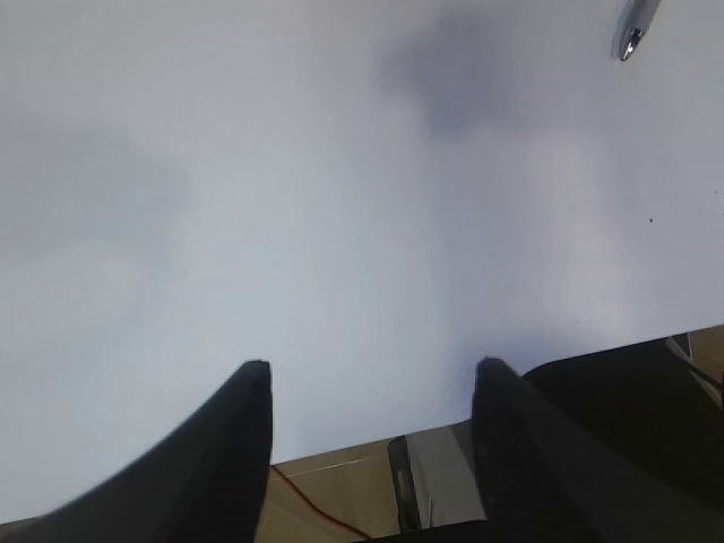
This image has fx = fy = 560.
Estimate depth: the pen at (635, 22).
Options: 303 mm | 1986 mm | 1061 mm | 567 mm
303 mm
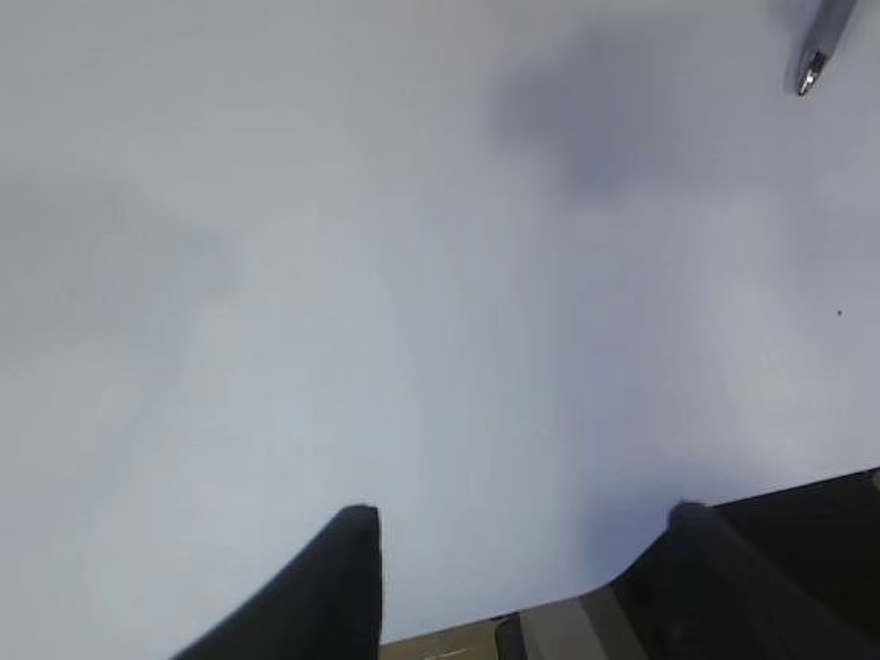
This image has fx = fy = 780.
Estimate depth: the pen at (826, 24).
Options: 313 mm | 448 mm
313 mm
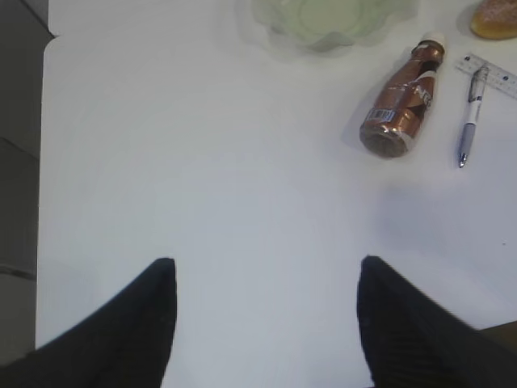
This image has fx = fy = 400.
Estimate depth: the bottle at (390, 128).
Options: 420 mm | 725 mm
420 mm
